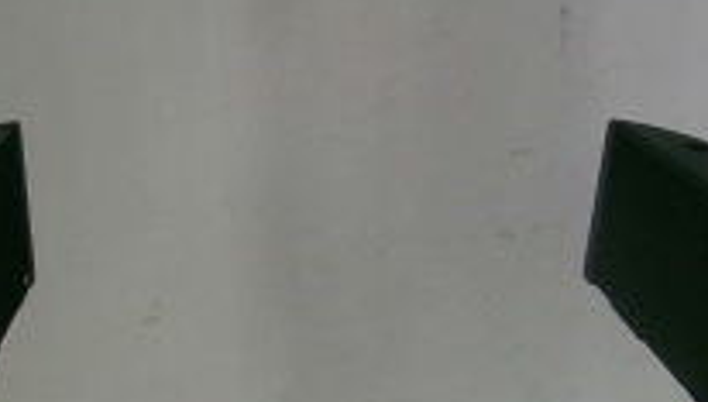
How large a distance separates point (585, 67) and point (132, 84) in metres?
0.138

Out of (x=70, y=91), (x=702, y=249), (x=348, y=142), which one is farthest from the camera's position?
(x=348, y=142)

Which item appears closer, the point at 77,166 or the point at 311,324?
the point at 77,166

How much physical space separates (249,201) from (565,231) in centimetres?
10.3

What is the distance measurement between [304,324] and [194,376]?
0.134 ft

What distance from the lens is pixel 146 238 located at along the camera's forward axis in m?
0.232

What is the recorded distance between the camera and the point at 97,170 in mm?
222

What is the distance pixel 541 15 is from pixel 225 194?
11.0 centimetres

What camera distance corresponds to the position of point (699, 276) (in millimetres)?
90

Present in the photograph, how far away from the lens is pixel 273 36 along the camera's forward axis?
0.711 feet

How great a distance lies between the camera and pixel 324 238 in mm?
242

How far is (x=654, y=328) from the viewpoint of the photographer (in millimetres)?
99

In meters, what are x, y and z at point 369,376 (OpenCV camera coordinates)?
(0.004, 0.058, 0.262)

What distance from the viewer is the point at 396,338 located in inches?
10.17

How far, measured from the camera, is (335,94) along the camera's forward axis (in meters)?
0.226

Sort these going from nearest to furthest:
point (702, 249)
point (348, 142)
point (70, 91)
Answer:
point (702, 249), point (70, 91), point (348, 142)

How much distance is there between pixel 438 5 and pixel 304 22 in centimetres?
4.0

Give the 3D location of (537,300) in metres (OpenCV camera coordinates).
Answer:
(0.059, 0.032, 0.262)

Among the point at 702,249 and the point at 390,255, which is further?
the point at 390,255

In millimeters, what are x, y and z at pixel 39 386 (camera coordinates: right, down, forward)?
(-105, 62, 243)

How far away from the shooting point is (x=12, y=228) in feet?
0.295

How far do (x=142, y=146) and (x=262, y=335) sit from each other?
75 millimetres

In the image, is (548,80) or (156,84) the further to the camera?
(548,80)
